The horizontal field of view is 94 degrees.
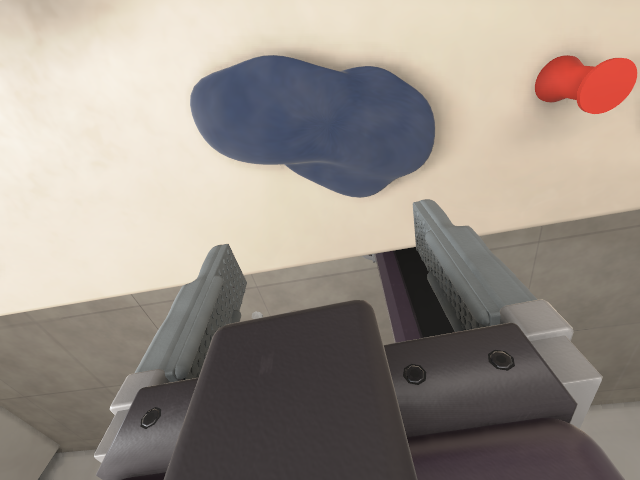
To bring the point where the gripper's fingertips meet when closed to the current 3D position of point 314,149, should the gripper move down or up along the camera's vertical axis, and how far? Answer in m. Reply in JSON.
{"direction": "up", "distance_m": 0.127}

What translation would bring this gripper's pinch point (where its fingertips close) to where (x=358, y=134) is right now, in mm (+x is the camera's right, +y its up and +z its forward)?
(49, 141, 234)

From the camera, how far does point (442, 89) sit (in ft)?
1.269

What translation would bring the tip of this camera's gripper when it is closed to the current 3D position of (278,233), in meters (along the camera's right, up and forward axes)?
(-0.073, 0.014, 0.354)

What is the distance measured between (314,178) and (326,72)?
5.67 inches

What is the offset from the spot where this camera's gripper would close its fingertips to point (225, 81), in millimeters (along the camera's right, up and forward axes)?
(-119, 199, 212)

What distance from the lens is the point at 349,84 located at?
363 mm

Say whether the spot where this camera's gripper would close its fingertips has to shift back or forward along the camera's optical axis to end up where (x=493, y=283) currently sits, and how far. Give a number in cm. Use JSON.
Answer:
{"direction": "back", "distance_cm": 6.7}

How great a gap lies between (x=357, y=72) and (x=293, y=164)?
0.147m

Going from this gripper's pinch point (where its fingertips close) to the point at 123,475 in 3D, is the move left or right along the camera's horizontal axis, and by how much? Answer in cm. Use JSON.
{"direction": "left", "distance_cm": 4.2}

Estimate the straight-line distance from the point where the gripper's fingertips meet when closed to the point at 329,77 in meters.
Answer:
0.282

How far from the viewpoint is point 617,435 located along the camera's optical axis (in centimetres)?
199.4

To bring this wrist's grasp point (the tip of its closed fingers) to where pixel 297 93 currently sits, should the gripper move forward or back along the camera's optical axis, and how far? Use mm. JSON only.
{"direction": "forward", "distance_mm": 212}

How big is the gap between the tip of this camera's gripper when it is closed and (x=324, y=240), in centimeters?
36.0

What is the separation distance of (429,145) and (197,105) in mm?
311

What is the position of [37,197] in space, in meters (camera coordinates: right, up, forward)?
(-0.457, 0.069, 0.484)

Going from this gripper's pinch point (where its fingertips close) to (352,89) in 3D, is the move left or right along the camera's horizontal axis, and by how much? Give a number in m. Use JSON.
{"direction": "right", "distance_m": 0.038}

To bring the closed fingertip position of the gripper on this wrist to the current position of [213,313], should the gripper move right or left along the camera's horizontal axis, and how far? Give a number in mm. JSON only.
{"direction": "left", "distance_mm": 46}

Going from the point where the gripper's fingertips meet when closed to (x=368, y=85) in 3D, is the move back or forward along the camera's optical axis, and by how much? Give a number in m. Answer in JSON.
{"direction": "forward", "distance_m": 0.206}

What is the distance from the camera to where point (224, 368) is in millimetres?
49
